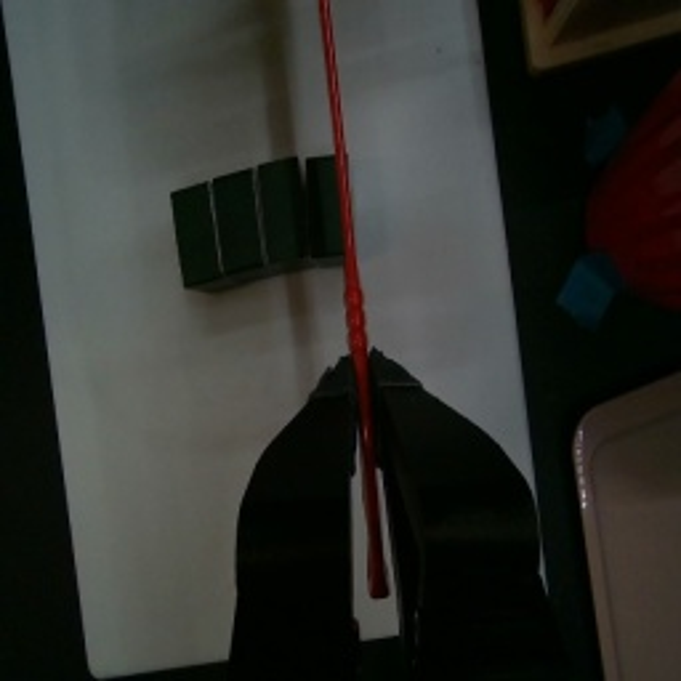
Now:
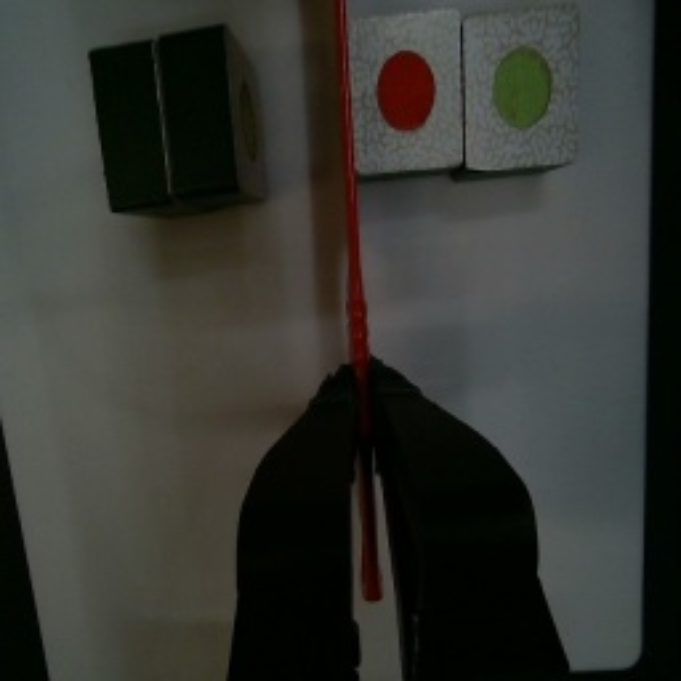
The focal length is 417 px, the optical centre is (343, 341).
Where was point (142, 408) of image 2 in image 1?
[167, 411]
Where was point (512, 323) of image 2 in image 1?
[421, 331]
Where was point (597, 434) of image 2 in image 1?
[490, 408]
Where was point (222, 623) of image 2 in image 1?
[224, 576]
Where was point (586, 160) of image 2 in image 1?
[461, 219]
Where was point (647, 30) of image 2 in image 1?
[490, 137]
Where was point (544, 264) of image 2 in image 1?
[439, 289]
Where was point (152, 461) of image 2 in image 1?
[174, 450]
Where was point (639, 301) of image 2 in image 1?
[509, 310]
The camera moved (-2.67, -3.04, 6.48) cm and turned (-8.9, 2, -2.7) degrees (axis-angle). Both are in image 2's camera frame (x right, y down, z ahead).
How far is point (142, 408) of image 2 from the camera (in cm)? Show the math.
Same point in image 1: (167, 411)
Lens distortion: small, but non-square pixels can throw off triangulation
Depth ≈ 15.9 cm
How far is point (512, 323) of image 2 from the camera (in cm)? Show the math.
Same point in image 1: (421, 331)
Lens distortion: small
Without the rotation = (421, 331) rotated by (8.9, -2, 2.7) degrees = (409, 269)
Disparity in x = 409 − 512 = -103 px
Pixels from centre = 409 − 343 = 66 px
Depth = (focal length × move right − pixels from centre × move ahead) ÷ disparity = (417 × (-2.67) − 66 × 6.48) ÷ (-103) = (-1113.39 − 427.68) ÷ (-103) = -1541.07 ÷ (-103) = 15.0 cm
